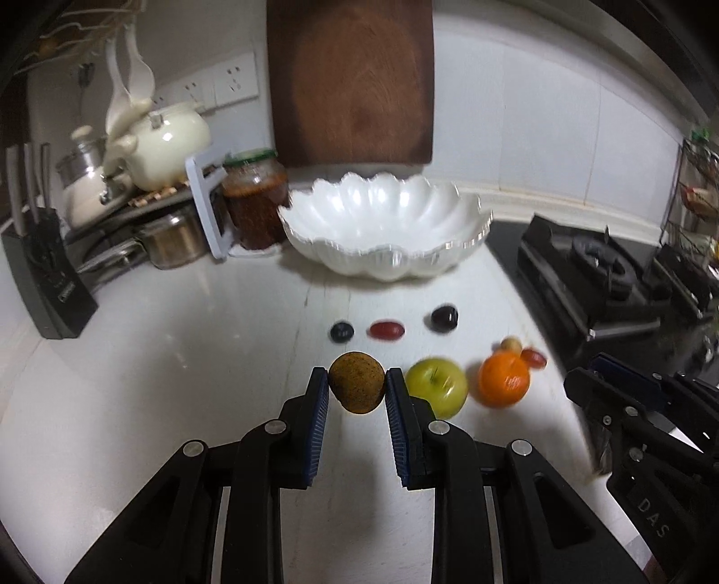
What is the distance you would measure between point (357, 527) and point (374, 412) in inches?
3.58

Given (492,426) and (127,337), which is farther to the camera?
(127,337)

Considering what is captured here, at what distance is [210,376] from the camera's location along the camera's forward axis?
0.766 ft

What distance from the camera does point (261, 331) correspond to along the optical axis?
27.6 cm

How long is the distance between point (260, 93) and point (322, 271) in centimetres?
35.1

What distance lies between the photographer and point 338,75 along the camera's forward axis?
325 mm

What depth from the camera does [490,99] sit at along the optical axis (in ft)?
1.15

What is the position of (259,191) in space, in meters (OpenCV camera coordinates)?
(-0.132, -0.155, 0.338)

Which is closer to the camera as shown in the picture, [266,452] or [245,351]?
[266,452]

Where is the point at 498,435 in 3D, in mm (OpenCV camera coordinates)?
(110, 100, 177)

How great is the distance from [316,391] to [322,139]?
0.43 metres

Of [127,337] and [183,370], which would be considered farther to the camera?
[127,337]

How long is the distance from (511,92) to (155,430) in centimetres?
70.3

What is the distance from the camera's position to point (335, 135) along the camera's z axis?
0.40 meters

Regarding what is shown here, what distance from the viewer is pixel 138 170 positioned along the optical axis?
284 mm

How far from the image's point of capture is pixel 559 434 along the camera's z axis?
0.540 ft

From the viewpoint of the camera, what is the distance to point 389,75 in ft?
1.06

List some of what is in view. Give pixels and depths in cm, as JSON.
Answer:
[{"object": "brown fruit", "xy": [357, 382], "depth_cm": 11.2}]
